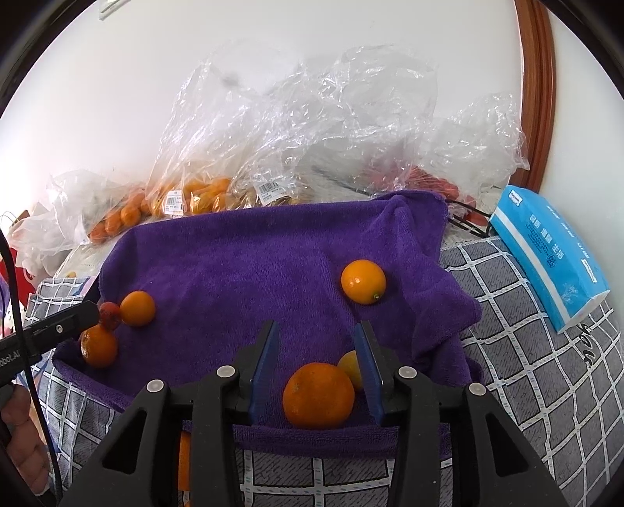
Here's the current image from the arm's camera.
What's the camera's distance to the loose orange @ (364,281)?
16.8cm
What's the camera's distance to the smaller yellowish fruit @ (350,369)?
12.5cm
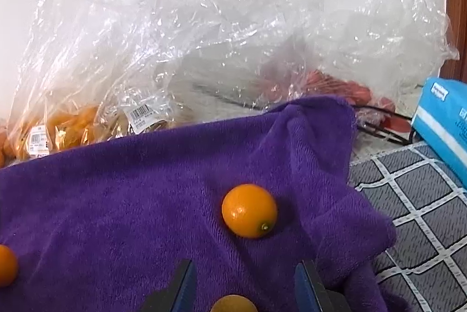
What's the camera's distance to the towel @ (111,203)?
21.7cm
What's the camera's distance to the round orange fruit @ (249,210)?
16.5cm
